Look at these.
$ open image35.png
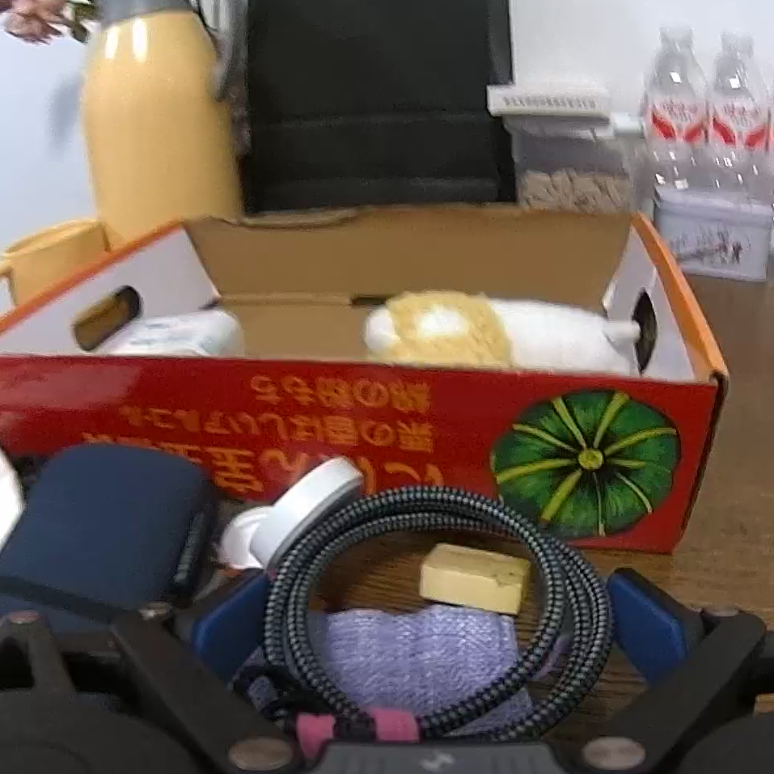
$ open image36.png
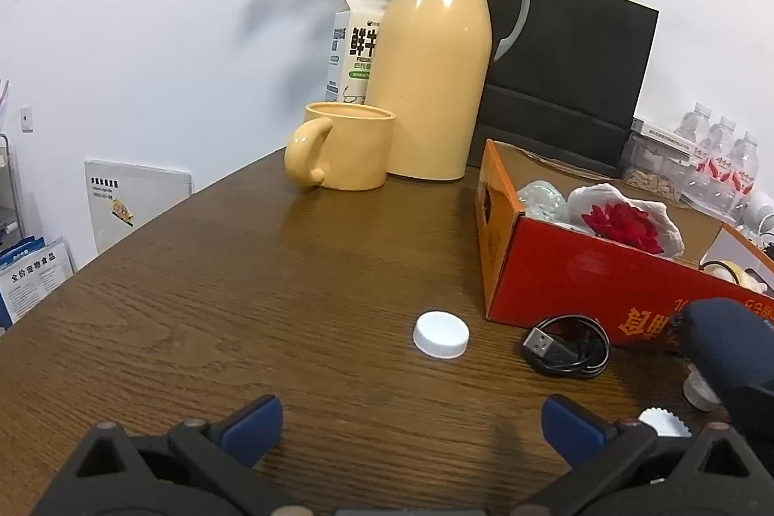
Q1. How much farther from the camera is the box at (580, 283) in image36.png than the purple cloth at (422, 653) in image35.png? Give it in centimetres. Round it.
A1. 6 cm

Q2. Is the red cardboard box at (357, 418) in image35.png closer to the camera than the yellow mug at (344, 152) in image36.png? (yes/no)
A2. Yes

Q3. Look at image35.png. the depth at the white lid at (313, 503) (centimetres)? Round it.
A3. 15 cm

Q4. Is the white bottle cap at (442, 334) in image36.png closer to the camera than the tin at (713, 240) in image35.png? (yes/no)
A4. Yes

